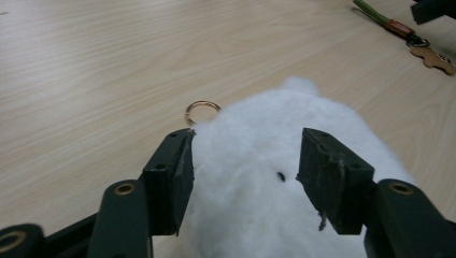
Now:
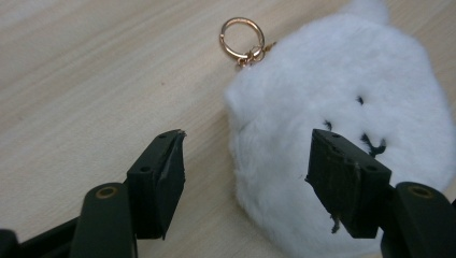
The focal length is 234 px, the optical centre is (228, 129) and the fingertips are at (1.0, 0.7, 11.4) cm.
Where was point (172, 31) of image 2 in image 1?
[146, 109]
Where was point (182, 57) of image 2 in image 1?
[150, 128]
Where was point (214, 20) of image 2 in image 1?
[182, 103]
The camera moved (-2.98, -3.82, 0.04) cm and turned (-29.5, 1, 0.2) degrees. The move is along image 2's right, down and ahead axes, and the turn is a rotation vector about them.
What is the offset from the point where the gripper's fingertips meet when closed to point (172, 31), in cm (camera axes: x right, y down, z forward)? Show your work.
In image 1: (146, 109)
Lens distortion: small
With the camera's turn undone = (146, 109) rotated by (29.5, -1, -0.2) degrees = (123, -31)
Parallax in y = -31 - 31 = -62 px
Pixels from centre = -31 - 129 = -160 px
Depth = (focal length * move down - pixels from centre * move ahead) / parallax = (234 * (-3.82) - (-160) * 0.04) / (-62) = (-893.88 - (-6.4)) / (-62) = -887.48 / (-62) = 14.3 cm
Right of the camera = (x - centre x) * depth / focal length = (172 - 228) * 14.3 / 234 = -3.4 cm
Down from the camera = (y - centre y) * depth / focal length = (31 - 129) * 14.3 / 234 = -6.0 cm
Offset = (right, down, depth) - fingertips = (-3.4, -6.0, 14.3) - (1.0, 0.7, 11.4) = (-4.4, -6.7, 2.9) cm
Between the fingers? no
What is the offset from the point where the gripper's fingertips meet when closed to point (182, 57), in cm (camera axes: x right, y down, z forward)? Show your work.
In image 1: (150, 128)
Lens distortion: small
With the camera's turn undone = (150, 128) rotated by (29.5, -1, -0.2) degrees = (133, -5)
Parallax in y = -5 - 57 = -62 px
Pixels from centre = -5 - 129 = -134 px
Depth = (focal length * move down - pixels from centre * move ahead) / parallax = (234 * (-3.82) - (-134) * 0.04) / (-62) = (-893.88 - (-5.36)) / (-62) = -888.52 / (-62) = 14.3 cm
Right of the camera = (x - centre x) * depth / focal length = (182 - 228) * 14.3 / 234 = -2.8 cm
Down from the camera = (y - centre y) * depth / focal length = (57 - 129) * 14.3 / 234 = -4.4 cm
Offset = (right, down, depth) - fingertips = (-2.8, -4.4, 14.3) - (1.0, 0.7, 11.4) = (-3.8, -5.1, 2.9) cm
Between the fingers? no
